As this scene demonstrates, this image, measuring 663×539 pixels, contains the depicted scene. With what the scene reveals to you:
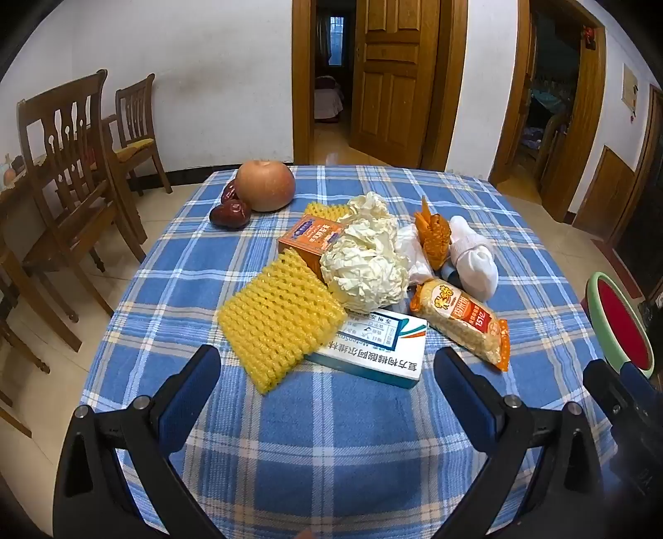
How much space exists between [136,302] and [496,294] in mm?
368

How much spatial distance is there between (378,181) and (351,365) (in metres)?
0.306

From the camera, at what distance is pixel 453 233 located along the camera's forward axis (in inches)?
8.56

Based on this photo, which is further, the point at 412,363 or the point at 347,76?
the point at 347,76

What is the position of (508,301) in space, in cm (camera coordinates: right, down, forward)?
(18.5, 2.7, 21.4)

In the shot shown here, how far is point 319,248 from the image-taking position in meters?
0.194

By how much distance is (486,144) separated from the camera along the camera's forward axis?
4.125 feet

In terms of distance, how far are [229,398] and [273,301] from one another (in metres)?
0.076

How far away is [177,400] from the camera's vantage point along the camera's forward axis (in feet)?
0.214

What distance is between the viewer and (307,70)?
108.0 cm

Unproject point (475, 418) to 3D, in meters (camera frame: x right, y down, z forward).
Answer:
(0.049, 0.048, 0.065)

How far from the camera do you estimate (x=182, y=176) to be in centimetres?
157.3

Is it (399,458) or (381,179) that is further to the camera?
(381,179)

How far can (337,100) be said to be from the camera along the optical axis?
268.9 centimetres

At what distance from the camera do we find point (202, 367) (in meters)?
0.089

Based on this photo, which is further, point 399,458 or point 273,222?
point 273,222

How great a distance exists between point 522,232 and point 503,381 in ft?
0.850
